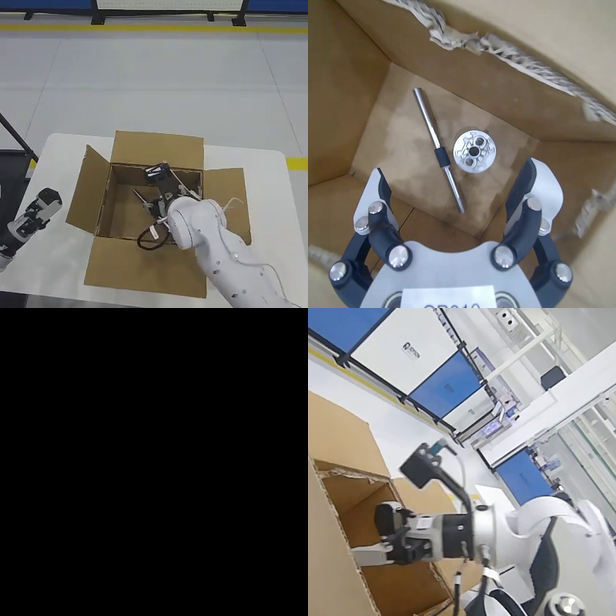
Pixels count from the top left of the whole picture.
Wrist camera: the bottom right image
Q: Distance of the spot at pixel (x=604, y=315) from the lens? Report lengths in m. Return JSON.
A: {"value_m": 7.074}
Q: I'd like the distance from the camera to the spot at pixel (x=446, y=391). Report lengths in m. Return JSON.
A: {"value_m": 4.890}
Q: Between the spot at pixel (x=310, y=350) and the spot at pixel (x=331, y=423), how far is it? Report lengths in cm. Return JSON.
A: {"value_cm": 276.7}
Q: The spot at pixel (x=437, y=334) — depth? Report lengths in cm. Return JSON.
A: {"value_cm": 371.9}
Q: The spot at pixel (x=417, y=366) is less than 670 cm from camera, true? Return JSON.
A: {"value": true}
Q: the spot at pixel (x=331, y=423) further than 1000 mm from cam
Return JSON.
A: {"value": false}
